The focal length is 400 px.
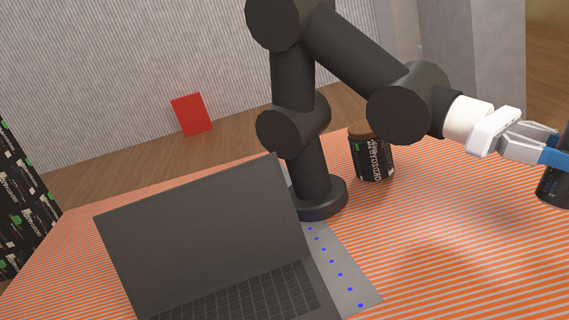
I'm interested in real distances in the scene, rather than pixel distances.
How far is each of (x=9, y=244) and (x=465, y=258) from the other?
8.637 ft

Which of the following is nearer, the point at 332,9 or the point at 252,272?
the point at 332,9

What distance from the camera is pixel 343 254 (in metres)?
0.664

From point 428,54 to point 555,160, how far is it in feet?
7.314

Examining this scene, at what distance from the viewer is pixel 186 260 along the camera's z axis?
64.2 centimetres

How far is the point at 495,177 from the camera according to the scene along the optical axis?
736 mm

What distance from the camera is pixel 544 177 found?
519 millimetres

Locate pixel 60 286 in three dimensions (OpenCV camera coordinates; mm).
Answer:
(-460, 261, 815)

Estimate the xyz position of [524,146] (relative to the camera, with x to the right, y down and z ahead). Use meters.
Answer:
(0.294, -0.017, 0.485)

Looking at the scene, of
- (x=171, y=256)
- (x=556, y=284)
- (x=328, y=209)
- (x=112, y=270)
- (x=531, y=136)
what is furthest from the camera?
(x=112, y=270)

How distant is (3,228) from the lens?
7.594ft

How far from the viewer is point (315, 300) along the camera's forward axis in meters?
0.576

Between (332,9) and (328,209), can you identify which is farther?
(328,209)

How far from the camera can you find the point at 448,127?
568 mm

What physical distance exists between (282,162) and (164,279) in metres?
0.478

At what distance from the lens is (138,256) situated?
63.0cm

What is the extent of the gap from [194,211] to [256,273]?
5.88 inches
